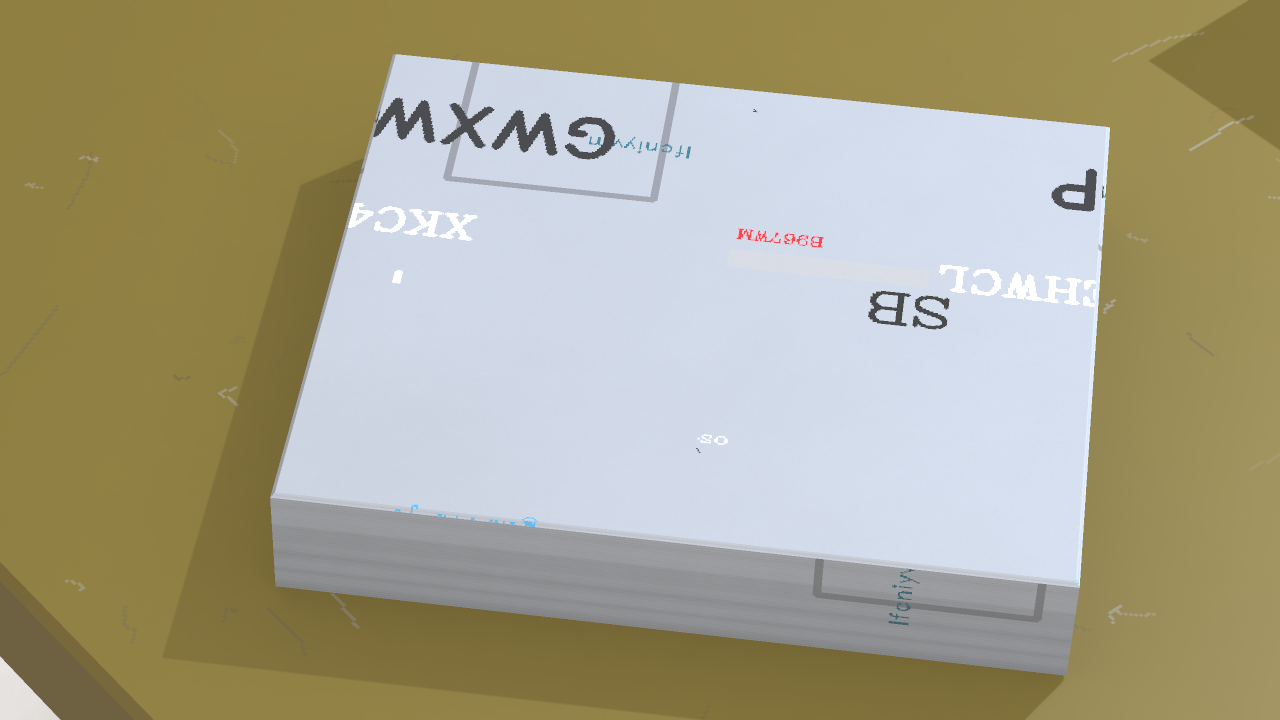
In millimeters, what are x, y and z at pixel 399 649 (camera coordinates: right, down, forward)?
(-47, 56, 753)

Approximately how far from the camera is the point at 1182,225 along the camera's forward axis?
0.848m

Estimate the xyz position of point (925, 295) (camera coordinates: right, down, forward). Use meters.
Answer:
(0.058, -0.013, 0.790)

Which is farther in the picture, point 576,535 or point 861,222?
point 861,222

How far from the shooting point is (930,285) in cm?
79.3

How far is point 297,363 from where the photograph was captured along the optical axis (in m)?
0.810

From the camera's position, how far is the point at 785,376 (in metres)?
0.772

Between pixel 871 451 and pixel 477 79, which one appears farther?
pixel 477 79

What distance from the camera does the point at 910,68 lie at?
88.4cm

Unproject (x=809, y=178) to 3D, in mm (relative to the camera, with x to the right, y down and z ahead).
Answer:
(36, -38, 816)

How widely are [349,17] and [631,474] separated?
0.185 meters

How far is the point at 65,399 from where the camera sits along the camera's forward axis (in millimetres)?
801

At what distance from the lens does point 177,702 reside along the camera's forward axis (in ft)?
2.436

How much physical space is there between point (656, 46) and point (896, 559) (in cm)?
19.1

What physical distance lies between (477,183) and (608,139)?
0.031 m

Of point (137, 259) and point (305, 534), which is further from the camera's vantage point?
point (137, 259)

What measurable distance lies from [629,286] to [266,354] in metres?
0.080

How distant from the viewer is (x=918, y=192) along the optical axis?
81.3cm

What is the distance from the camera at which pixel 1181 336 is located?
822 mm

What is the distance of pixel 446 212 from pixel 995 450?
128 millimetres

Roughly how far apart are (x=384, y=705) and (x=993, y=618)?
0.386 feet
